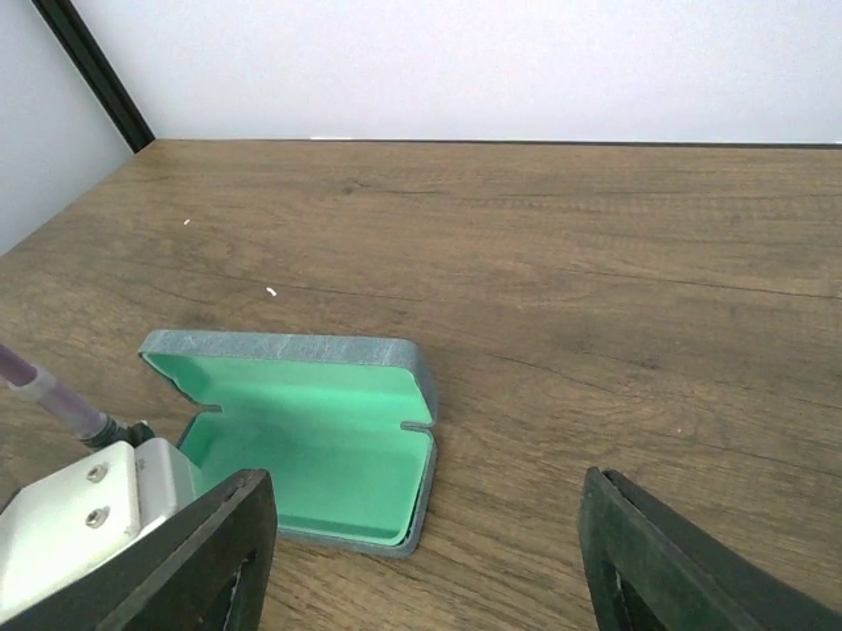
Measure the gap from the fingertips to the green case at (332, 413). Roughly is fine. Tell me briefly. Answer: 215 millimetres away.
